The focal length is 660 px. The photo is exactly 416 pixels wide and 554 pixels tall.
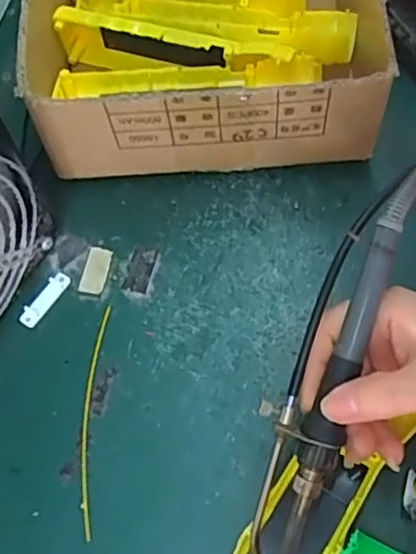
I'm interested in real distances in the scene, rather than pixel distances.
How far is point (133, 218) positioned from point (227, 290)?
7.9cm

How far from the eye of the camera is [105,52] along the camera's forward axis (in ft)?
1.499

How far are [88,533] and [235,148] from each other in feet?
0.753

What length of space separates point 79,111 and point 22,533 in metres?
0.225

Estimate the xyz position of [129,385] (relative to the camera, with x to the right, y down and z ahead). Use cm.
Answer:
(-4.3, 6.0, 37.6)

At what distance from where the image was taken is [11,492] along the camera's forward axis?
0.359 meters

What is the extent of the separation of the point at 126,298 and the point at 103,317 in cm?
1.8

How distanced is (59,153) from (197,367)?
0.156 m

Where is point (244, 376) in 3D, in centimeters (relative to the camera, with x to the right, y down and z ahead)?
(2.1, 5.6, 37.5)

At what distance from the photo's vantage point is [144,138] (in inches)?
15.19

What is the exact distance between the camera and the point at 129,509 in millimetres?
351

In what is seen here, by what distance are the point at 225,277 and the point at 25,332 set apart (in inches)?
4.82

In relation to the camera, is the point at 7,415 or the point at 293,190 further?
the point at 293,190

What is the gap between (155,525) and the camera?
346mm

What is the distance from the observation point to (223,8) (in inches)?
17.63

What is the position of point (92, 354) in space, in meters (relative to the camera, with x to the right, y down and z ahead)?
(-0.066, 0.044, 0.385)

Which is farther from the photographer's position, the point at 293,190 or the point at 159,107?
the point at 293,190

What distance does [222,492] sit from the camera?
0.349m

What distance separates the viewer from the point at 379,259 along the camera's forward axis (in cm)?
30.1

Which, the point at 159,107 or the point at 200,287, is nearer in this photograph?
the point at 159,107

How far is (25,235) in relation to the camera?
0.374m
